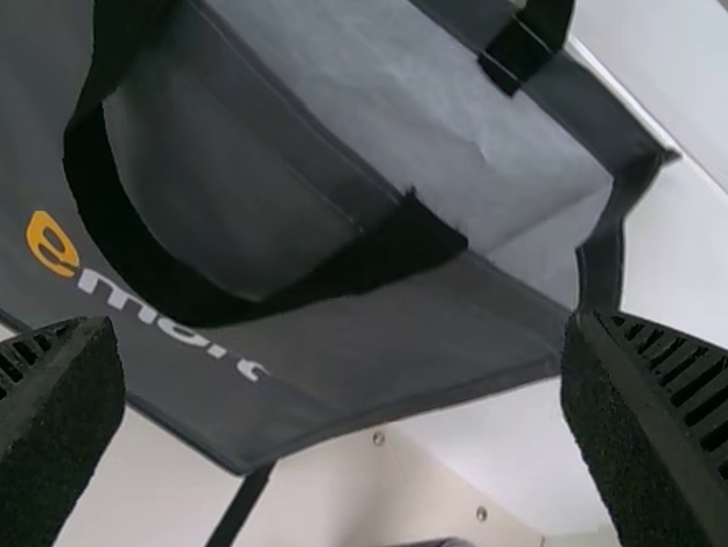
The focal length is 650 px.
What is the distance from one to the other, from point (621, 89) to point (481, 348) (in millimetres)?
156

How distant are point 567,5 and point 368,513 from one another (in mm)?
466

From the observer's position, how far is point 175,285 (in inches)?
11.59

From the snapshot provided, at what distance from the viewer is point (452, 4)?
11.77 inches

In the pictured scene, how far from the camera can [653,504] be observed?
0.253ft

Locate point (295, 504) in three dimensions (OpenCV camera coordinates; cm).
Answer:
(-5.9, 20.2, 56.2)

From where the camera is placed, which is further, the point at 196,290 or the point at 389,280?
the point at 196,290

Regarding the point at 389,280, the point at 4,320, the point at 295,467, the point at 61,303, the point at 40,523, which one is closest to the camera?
the point at 40,523

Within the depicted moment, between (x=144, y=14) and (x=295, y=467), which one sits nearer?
(x=144, y=14)

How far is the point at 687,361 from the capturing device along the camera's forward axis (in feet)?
0.30

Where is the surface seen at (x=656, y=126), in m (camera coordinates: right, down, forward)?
(0.148, -0.074, 0.321)

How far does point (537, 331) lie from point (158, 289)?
0.545 feet

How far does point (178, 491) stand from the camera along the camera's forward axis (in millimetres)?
517

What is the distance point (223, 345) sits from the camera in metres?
0.36

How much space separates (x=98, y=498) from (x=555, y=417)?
0.36 metres

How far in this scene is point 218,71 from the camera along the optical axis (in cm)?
20.7

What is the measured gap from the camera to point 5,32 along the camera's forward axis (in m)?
0.26

